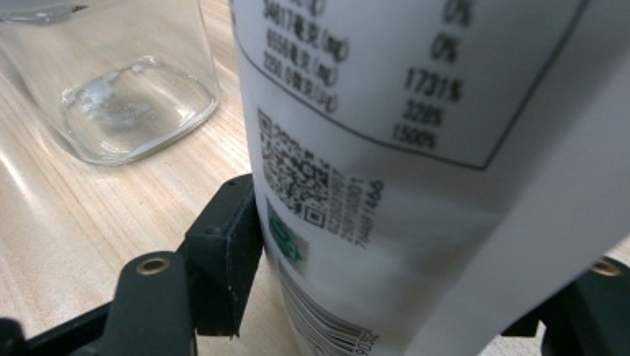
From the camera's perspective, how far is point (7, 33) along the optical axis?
10.8cm

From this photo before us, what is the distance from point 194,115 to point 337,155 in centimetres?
14.2

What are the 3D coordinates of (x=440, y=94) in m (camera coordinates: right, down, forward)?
(0.012, -0.008, 0.034)

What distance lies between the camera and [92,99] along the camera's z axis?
0.587 ft

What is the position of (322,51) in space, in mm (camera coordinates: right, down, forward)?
(1, -13, 37)

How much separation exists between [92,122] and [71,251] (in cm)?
6.9

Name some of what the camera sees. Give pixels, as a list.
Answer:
- pouch [402, 145]

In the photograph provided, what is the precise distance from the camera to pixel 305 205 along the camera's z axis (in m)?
0.052

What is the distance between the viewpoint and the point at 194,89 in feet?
0.597

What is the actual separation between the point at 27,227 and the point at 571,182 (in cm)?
16.5

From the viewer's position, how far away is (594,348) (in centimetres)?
4.9

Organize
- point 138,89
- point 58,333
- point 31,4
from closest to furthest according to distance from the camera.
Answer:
1. point 58,333
2. point 31,4
3. point 138,89

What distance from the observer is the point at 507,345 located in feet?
0.342

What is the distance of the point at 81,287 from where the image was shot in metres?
0.118

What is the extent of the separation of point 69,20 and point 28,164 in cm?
7.5

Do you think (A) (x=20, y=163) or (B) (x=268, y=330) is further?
(A) (x=20, y=163)

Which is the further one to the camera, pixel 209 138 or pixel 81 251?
pixel 209 138

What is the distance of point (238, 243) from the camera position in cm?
7.6
